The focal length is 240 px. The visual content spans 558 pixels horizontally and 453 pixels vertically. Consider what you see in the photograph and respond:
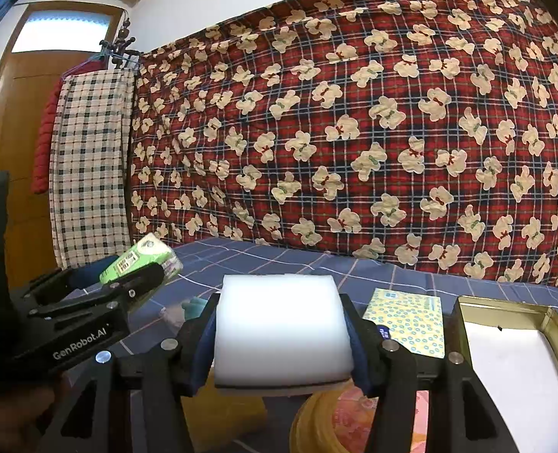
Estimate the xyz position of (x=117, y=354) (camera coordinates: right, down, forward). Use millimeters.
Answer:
(-190, 147, 198)

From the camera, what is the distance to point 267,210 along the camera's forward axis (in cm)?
60.0

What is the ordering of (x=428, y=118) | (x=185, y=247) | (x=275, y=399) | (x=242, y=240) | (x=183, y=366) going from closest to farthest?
(x=183, y=366) < (x=275, y=399) < (x=428, y=118) < (x=185, y=247) < (x=242, y=240)

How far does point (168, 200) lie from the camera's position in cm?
80.5

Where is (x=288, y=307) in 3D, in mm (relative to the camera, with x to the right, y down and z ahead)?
(4, 35, 98)

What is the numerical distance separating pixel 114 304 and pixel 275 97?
564mm

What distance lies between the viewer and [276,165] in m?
0.551

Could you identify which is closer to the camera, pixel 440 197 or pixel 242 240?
pixel 440 197

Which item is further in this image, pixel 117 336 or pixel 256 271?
pixel 256 271

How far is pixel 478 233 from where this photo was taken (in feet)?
1.231

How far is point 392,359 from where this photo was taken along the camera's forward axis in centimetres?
6.4

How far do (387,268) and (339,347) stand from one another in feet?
1.410

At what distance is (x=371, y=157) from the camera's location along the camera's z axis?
17.54 inches

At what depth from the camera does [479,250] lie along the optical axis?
37.9 cm

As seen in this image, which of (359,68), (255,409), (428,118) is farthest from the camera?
(359,68)

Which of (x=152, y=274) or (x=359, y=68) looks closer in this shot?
(x=152, y=274)

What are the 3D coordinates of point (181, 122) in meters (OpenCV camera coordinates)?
(-0.323, -0.350, 0.685)

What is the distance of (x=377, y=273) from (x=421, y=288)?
0.330 ft

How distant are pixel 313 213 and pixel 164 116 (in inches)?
25.00

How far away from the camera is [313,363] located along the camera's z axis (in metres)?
0.077

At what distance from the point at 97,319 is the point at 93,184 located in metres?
0.996

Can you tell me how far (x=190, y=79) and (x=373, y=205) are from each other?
70.2 centimetres

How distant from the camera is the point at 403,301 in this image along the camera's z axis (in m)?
0.234
